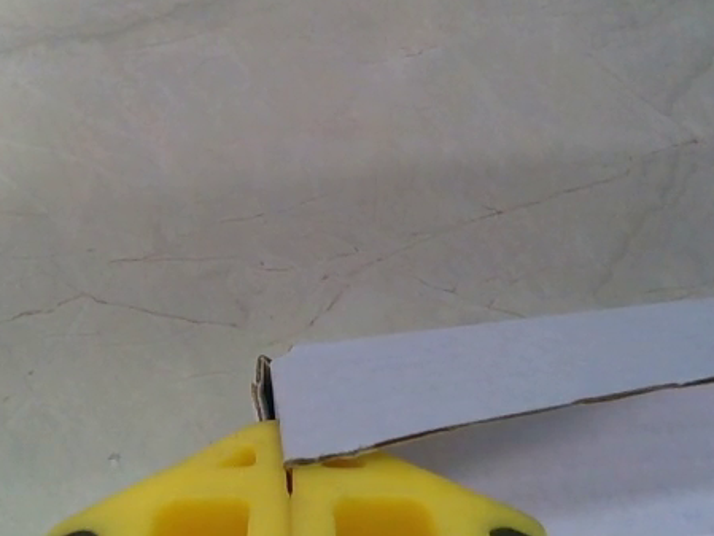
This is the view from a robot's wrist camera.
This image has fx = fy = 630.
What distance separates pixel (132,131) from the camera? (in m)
0.248 m
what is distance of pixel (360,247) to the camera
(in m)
0.248 m
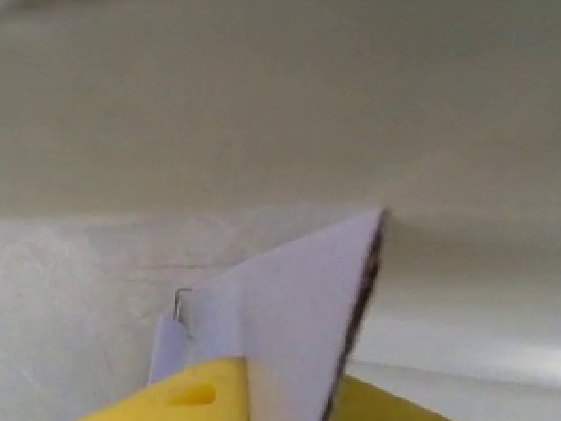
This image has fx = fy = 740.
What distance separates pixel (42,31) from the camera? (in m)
0.186 m
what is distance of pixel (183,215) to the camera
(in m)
0.193 m
